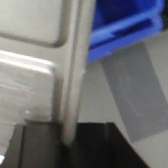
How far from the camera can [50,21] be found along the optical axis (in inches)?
4.41

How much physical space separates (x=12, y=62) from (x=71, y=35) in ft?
0.065

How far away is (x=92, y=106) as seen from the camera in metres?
1.181

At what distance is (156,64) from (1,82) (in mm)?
876

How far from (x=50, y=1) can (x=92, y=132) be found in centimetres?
4.0

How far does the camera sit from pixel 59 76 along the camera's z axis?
0.115 metres

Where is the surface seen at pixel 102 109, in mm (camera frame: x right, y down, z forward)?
(49, 70, 1057)

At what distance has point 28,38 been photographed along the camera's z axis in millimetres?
115

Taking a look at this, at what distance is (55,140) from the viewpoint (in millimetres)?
104

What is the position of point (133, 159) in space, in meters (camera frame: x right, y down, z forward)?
(0.012, 0.018, 0.093)

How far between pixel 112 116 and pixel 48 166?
1.020 metres

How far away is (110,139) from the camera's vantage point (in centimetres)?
10.4

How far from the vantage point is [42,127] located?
0.110 m

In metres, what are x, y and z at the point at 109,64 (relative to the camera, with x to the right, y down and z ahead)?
(0.070, -0.054, 1.037)

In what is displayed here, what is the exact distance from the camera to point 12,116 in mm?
122

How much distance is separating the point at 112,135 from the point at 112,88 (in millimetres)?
902

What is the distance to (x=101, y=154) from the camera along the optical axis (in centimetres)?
9.9

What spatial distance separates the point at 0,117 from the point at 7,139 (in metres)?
0.011
